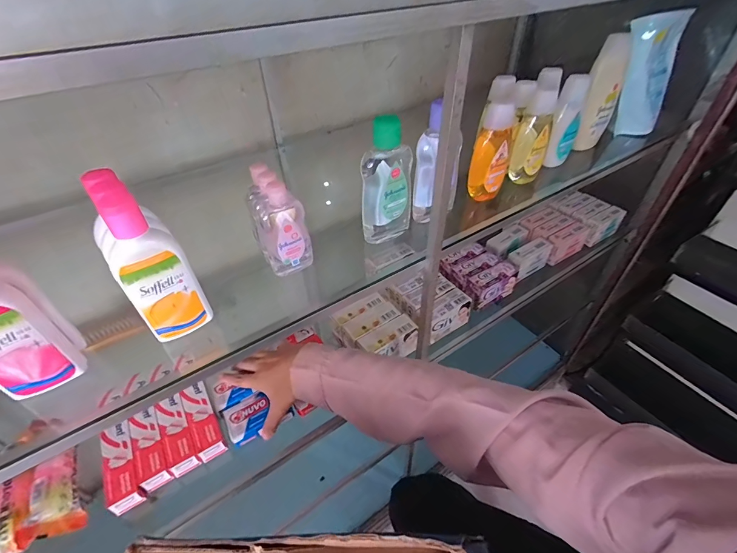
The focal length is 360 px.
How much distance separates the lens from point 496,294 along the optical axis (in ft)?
2.022

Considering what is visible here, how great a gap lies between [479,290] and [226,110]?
1.709ft

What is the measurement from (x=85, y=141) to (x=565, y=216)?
35.28 inches

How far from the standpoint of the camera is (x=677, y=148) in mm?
690

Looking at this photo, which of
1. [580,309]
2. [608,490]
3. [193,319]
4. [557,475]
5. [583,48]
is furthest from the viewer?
[580,309]

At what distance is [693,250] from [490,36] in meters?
0.685

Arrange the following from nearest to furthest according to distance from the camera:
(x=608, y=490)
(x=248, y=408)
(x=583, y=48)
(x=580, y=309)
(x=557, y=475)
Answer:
(x=608, y=490), (x=557, y=475), (x=248, y=408), (x=583, y=48), (x=580, y=309)

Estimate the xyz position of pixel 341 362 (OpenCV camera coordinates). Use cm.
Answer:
(-3.1, 9.9, 40.9)

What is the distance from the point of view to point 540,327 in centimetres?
112.0

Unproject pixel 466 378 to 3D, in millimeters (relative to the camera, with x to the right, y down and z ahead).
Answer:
(96, 100, 348)

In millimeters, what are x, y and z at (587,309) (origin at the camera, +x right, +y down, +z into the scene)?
(613, 92, 995)

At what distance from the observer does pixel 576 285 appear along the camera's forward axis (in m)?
0.970

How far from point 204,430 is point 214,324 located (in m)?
0.417

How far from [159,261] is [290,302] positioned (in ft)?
2.024

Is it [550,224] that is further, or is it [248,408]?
[550,224]

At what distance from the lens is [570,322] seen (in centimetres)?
105.5

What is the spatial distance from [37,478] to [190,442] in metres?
0.169

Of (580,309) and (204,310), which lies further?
(580,309)

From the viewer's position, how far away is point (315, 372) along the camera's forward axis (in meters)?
0.416

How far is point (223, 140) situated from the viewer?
628 millimetres

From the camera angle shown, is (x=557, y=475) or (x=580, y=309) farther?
(x=580, y=309)

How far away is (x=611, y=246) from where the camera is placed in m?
0.809

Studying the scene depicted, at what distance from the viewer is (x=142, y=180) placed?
26.42 inches
